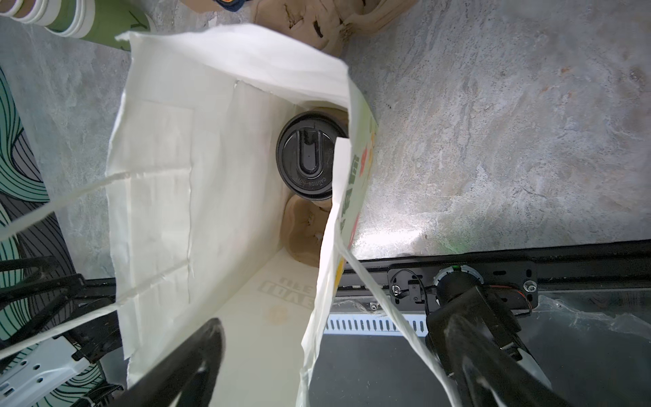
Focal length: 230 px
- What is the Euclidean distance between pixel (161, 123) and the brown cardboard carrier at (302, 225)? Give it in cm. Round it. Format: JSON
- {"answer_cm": 25}
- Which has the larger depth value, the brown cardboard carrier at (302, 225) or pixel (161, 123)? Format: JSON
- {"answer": "brown cardboard carrier at (302, 225)"}
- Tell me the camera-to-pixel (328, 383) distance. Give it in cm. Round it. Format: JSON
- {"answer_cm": 44}
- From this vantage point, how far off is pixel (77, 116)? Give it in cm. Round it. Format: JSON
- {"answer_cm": 47}
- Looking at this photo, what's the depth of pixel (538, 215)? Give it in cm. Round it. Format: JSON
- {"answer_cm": 31}
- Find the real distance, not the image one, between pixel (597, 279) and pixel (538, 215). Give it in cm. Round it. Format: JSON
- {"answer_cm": 11}
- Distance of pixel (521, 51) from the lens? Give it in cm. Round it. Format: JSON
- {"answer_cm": 28}
